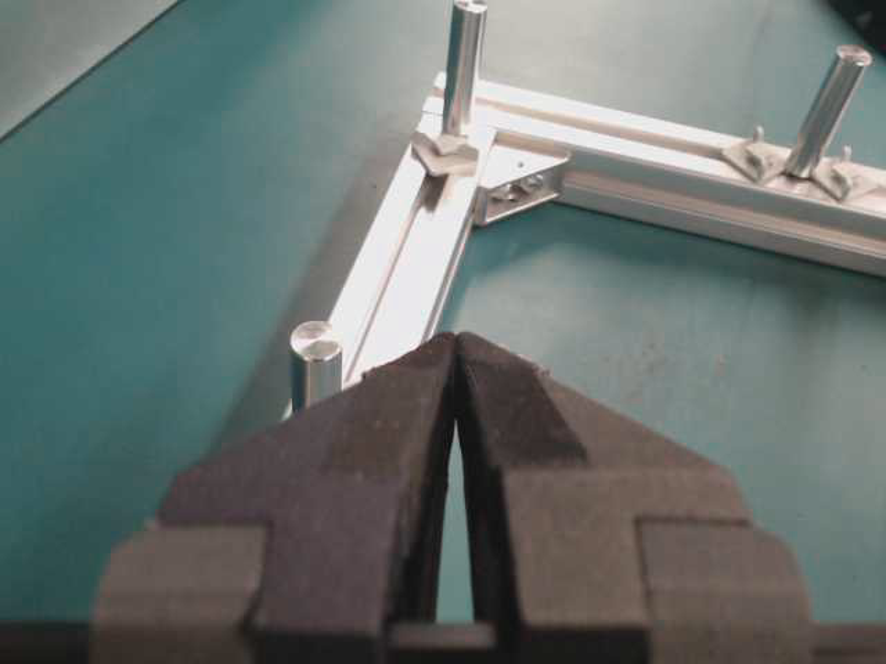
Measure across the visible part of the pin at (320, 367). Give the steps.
Physical size: about 1.1 cm
Opposite edges: (291, 367), (341, 367)
Size in the image = 341 - 291 = 50 px
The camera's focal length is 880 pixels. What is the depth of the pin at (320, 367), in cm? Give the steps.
Distance from the camera = focal length * physical size / size in the image = 880 * 1.1 / 50 = 19.4 cm
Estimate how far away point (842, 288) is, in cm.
34.7
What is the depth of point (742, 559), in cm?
6.8
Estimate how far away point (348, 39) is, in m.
0.439
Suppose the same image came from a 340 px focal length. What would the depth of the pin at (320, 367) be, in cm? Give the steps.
Distance from the camera = focal length * physical size / size in the image = 340 * 1.1 / 50 = 7.5 cm
